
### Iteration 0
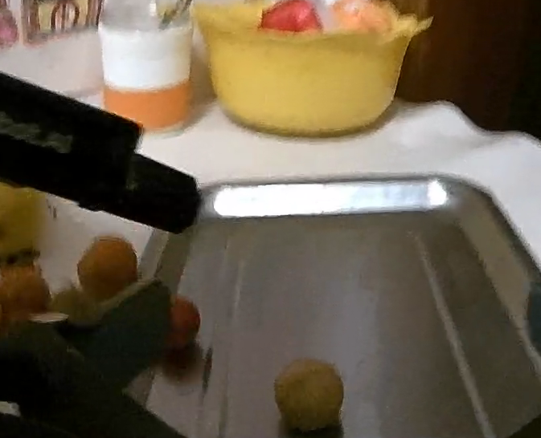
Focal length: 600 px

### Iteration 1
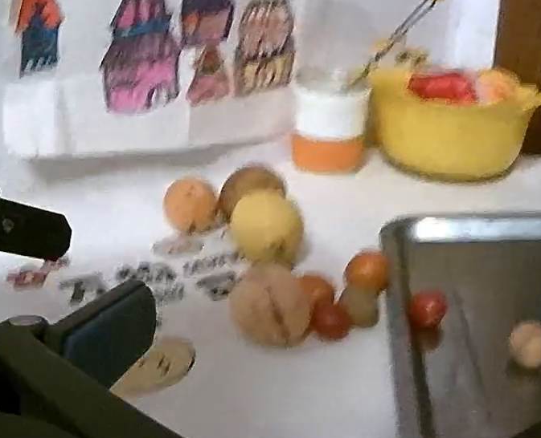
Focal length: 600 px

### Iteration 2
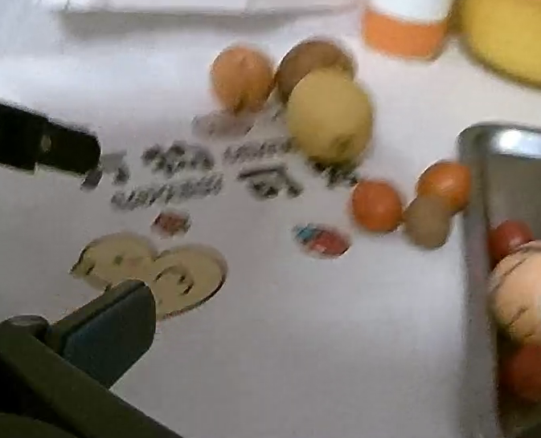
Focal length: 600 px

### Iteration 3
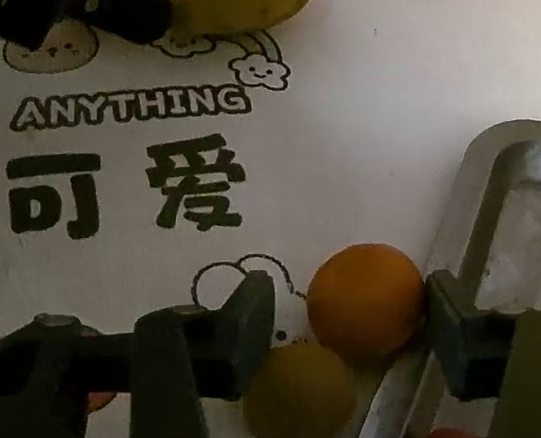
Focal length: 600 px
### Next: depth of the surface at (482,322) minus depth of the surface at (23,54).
Approx. -111mm

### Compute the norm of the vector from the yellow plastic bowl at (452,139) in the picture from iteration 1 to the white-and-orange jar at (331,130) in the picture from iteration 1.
Approx. 127mm

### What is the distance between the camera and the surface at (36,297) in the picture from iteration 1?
Approx. 396mm

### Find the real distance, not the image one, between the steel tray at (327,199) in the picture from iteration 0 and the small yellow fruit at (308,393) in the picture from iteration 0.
Approx. 191mm

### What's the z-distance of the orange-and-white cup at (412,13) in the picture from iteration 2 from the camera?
Approx. 506mm

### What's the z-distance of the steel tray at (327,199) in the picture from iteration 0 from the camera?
Approx. 388mm

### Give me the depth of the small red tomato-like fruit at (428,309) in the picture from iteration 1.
Approx. 381mm

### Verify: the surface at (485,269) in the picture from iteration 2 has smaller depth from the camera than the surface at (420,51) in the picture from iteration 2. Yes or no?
Yes

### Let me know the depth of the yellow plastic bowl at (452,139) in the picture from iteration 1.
Approx. 598mm

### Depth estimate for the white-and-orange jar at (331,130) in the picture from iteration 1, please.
Approx. 621mm

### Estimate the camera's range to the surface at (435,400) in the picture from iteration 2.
Approx. 237mm

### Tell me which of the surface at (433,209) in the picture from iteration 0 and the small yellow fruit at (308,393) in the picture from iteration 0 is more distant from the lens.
The surface at (433,209) in the picture from iteration 0

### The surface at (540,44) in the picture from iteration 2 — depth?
Approx. 486mm

